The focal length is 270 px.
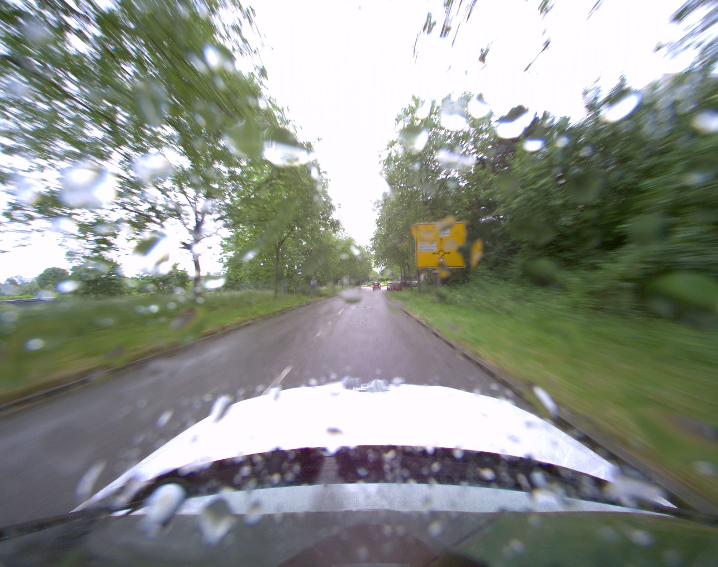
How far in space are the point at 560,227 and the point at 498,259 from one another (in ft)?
25.3

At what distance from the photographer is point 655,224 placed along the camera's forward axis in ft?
26.7

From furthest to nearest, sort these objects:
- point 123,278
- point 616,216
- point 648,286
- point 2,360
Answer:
point 123,278 > point 616,216 > point 648,286 > point 2,360

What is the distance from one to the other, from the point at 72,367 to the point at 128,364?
2.52 ft

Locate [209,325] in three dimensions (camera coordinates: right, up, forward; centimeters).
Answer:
(-515, -145, 897)

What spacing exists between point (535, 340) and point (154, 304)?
13480mm

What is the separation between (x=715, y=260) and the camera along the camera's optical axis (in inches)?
222

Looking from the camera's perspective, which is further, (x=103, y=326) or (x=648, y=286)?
(x=103, y=326)

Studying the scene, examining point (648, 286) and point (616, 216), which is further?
point (616, 216)

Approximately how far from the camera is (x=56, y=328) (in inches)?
286

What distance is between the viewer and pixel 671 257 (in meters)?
6.11

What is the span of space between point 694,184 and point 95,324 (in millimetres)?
18189

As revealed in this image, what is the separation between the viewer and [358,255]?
52788 millimetres

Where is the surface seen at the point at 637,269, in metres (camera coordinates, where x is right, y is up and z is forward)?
(6.58, 0.30, 6.47)

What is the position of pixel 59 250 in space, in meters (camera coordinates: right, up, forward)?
(-18.52, 1.90, 16.32)

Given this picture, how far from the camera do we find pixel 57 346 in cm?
586

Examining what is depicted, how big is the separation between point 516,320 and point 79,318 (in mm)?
13871

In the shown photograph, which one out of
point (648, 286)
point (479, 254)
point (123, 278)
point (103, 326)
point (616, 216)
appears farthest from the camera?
point (123, 278)

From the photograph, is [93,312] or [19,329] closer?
[19,329]

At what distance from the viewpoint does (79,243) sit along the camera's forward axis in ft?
56.0

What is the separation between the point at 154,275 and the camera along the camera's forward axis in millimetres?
42809

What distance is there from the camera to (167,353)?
646 centimetres

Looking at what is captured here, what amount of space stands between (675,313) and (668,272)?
99 centimetres
